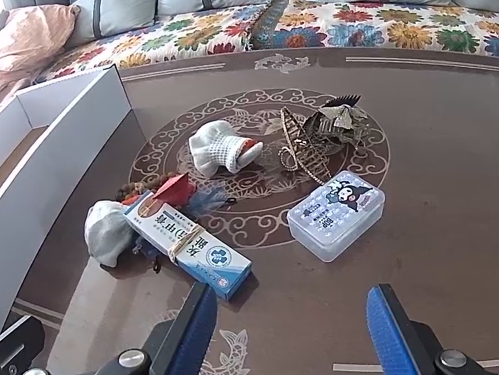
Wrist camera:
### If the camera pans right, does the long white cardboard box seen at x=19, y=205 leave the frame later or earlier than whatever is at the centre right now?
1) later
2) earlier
2

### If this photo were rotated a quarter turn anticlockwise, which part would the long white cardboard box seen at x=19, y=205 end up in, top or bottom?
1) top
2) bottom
2

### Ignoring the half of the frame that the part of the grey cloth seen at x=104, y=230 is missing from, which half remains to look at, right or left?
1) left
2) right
1

